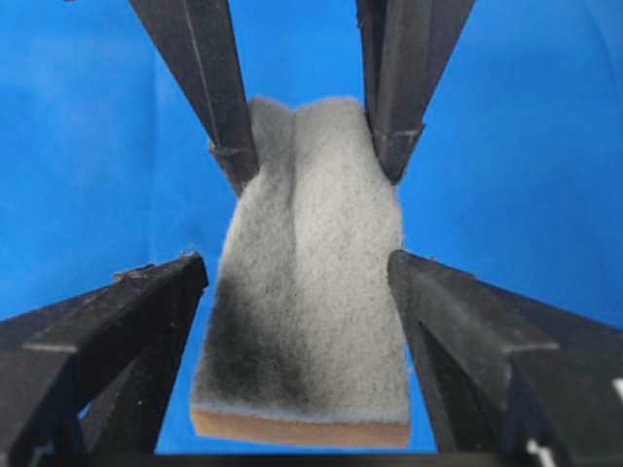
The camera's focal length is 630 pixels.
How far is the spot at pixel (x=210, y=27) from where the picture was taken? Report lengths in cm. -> 17.2 centimetres
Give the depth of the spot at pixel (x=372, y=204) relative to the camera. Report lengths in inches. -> 7.7 inches
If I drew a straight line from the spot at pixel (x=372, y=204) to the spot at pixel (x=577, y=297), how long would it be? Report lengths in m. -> 0.185 metres
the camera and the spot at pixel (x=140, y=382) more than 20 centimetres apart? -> no
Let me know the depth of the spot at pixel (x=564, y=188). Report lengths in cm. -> 36.4 centimetres
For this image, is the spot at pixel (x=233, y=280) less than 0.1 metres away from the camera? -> no
